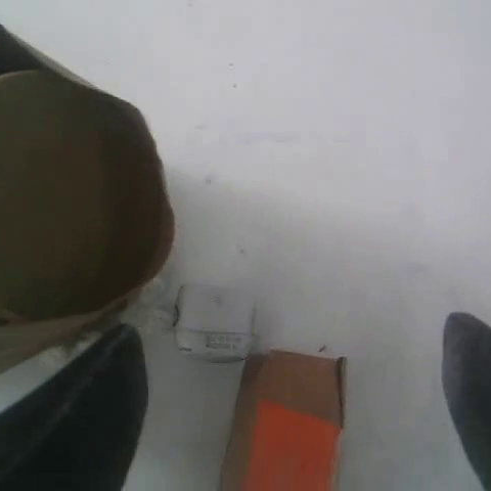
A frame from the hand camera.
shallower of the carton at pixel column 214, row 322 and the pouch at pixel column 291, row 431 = pouch
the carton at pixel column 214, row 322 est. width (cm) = 5
